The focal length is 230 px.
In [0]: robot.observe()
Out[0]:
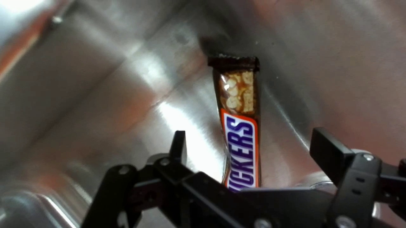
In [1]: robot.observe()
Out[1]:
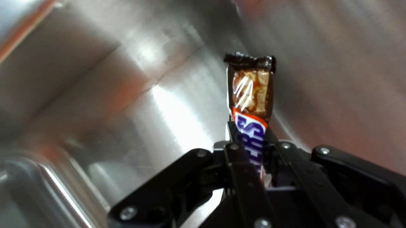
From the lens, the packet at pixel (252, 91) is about 0.147m away.
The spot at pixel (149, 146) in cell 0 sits 0.198m from the camera.
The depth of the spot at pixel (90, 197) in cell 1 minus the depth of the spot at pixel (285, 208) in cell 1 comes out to 0.140m.
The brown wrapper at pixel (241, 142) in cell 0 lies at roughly 0.159m from the camera.
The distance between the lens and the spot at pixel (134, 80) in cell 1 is 0.208m.
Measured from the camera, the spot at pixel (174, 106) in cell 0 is 0.189m away.
